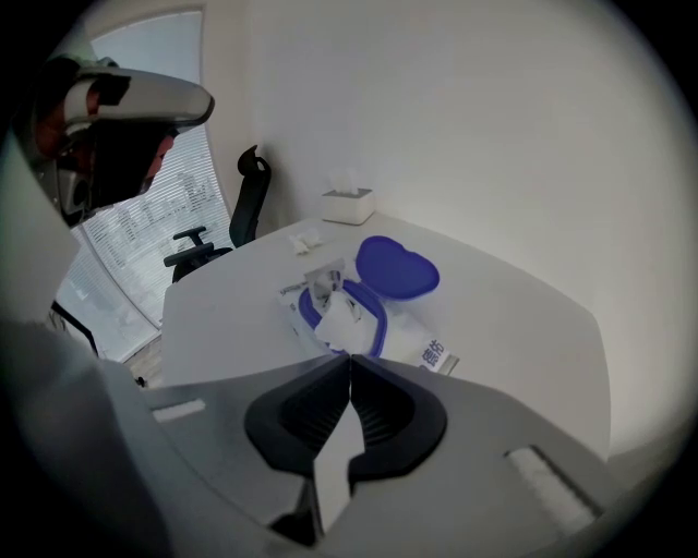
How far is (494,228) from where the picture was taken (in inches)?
11.30

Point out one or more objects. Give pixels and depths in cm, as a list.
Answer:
- white wipe (339, 317): 15.1 cm

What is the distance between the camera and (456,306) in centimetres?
21.3

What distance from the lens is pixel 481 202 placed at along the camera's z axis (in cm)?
28.1

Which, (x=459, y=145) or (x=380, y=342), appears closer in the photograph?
(x=380, y=342)

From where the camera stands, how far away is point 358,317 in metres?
0.158

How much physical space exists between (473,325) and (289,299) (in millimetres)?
241

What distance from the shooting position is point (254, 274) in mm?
267

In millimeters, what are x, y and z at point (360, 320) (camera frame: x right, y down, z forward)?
(7, 46, 157)

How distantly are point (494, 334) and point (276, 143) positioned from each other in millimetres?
1033

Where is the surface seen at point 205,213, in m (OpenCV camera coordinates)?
(-1.156, -0.483, 0.986)

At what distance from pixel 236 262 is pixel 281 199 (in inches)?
28.00

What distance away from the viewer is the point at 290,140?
0.566 metres

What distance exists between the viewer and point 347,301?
0.166 metres

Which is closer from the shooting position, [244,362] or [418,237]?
[244,362]

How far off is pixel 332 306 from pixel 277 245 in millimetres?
256

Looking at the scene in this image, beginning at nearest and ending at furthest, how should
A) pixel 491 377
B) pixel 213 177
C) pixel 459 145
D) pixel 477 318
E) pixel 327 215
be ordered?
pixel 491 377 → pixel 477 318 → pixel 459 145 → pixel 327 215 → pixel 213 177

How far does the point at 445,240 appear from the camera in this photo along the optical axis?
0.365 m
